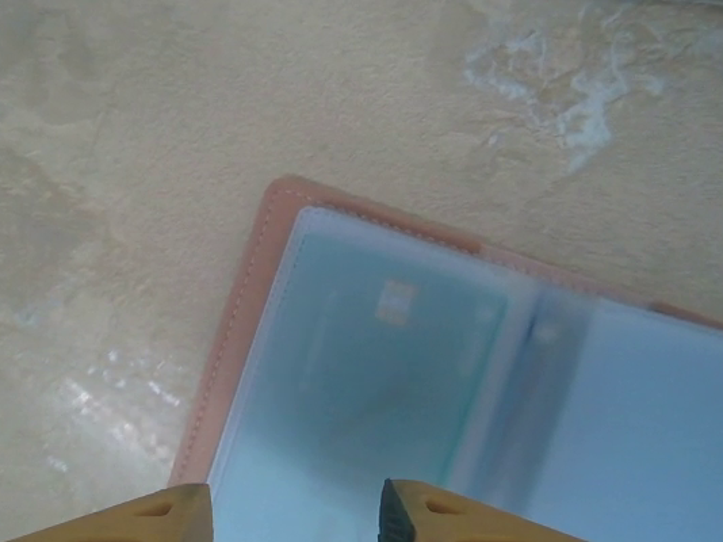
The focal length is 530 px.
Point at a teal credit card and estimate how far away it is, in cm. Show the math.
Position in the image: (387, 331)
Opposite edges: (243, 372), (475, 455)
Size in pixels = √((475 − 243)² + (455 − 372)²) = 246 px
Physical size ≈ 6.5 cm
Distance = focal length × physical size ÷ size in pixels = 530 × 6.5 ÷ 246 = 14.0 cm
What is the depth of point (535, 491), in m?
0.13
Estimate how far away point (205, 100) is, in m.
0.15
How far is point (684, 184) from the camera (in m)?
0.13
